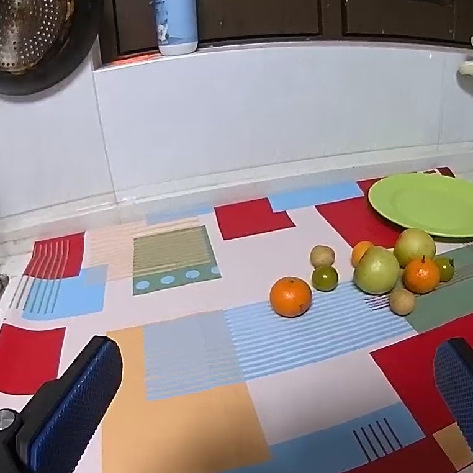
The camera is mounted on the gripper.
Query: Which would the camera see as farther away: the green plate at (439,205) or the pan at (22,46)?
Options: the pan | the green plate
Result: the green plate
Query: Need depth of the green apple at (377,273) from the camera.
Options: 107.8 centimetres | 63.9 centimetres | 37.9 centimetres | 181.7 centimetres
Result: 37.9 centimetres
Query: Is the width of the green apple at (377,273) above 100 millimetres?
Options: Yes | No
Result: No
